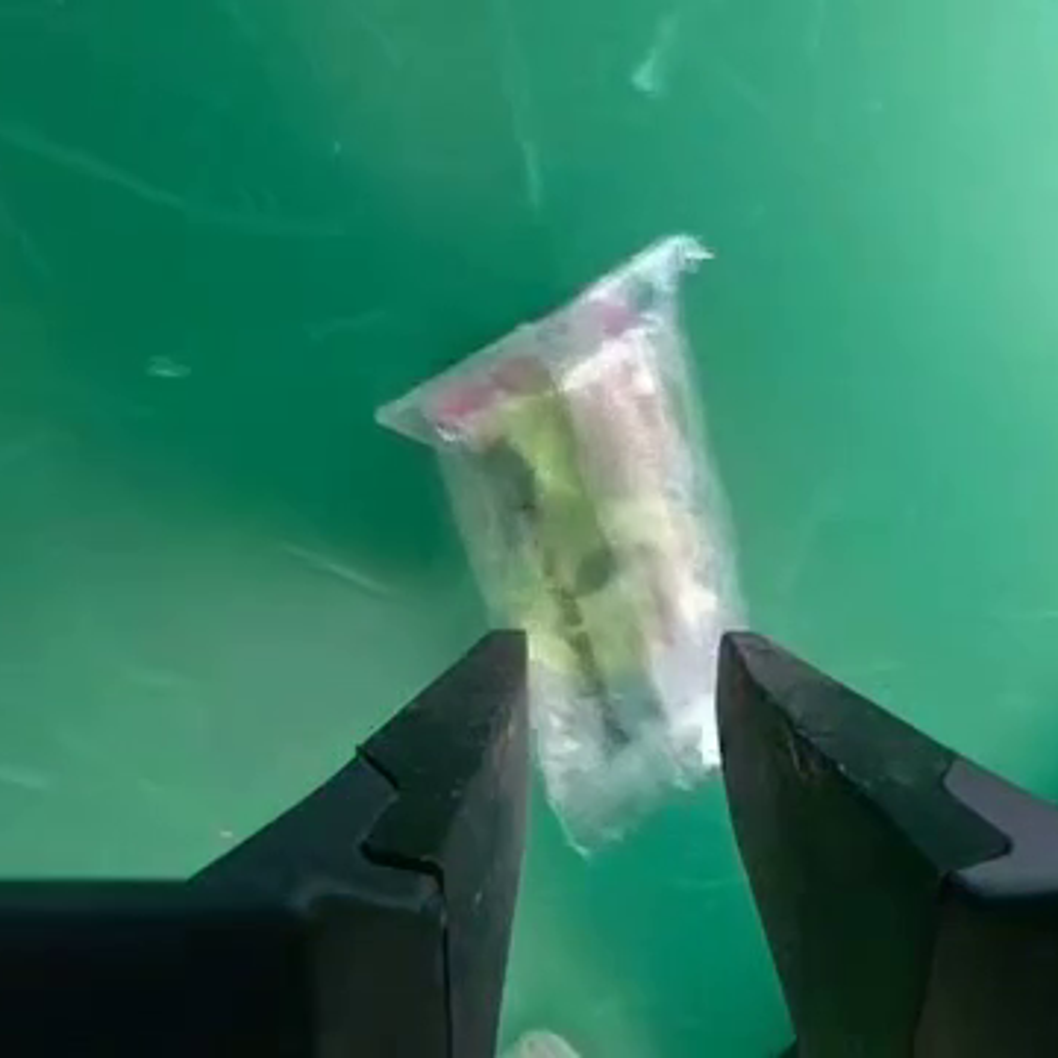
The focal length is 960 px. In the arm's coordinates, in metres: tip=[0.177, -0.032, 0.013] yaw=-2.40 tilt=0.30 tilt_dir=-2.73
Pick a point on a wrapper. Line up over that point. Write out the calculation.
Wrapper: at (615, 771)
Spot straight below the gripper: (605, 611)
Error right in the picture ≈ 0.003 m
Error up in the picture ≈ -0.028 m
Picture right, in the arm's axes = (cos(yaw), sin(yaw)) = (cos(-2.40), sin(-2.40)) = (-0.737, -0.675)
Picture up, in the arm's axes = (-sin(yaw), cos(yaw)) = (0.675, -0.737)
Move = error right · picture right + error up · picture up = 0.003 · (-0.737, -0.675) + (-0.028) · (0.675, -0.737) = (-0.021, 0.019) m
New position = tip + move = (0.177, -0.032) + (-0.021, 0.019) = (0.156, -0.013) m
Distance to move = √((-0.021)² + 0.019²) = 0.028 m
Already lined up (within 0.02 m)? 0.028 ≥ 0.02, so no
